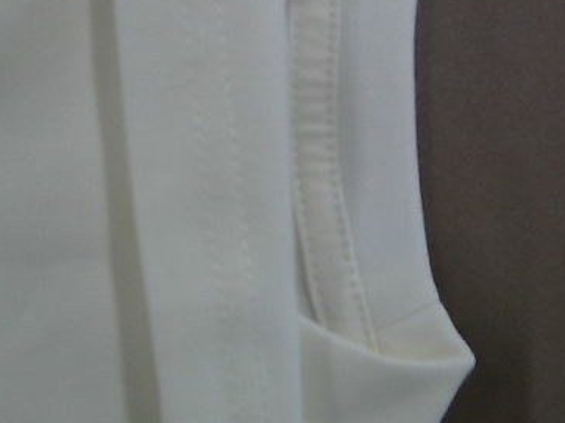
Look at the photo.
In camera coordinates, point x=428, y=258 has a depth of 160 mm.
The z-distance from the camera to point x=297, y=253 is 154 mm.
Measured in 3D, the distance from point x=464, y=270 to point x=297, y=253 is 39 mm.
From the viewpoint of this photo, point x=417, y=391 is 154 mm away.
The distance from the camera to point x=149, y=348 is 148 mm.
